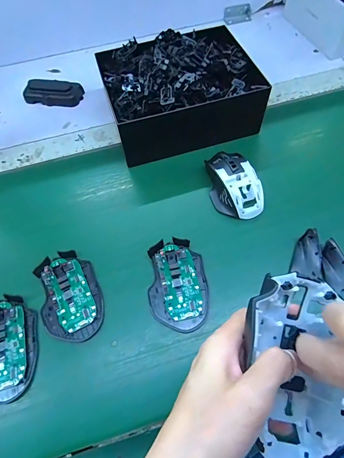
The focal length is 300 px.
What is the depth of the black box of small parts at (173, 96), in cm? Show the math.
Endpoints: (116, 126), (270, 84)
Actual size ≈ 26.0 cm
Size in pixels = sqrt((270 - 116)^2 + (126 - 84)^2) = 160 px
Depth = focal length * actual size / size in pixels = 300 * 26.0 / 160 = 48.8 cm
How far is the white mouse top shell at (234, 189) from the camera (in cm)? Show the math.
Endpoints: (236, 152), (236, 218)
Actual size ≈ 9.5 cm
Size in pixels = 218 - 152 = 66 px
Depth = focal length * actual size / size in pixels = 300 * 9.5 / 66 = 43.2 cm
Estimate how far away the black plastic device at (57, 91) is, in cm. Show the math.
Endpoints: (23, 91), (84, 94)
Actual size ≈ 11.4 cm
Size in pixels = sqrt((84 - 23)^2 + (94 - 91)^2) = 61 px
Depth = focal length * actual size / size in pixels = 300 * 11.4 / 61 = 56.1 cm
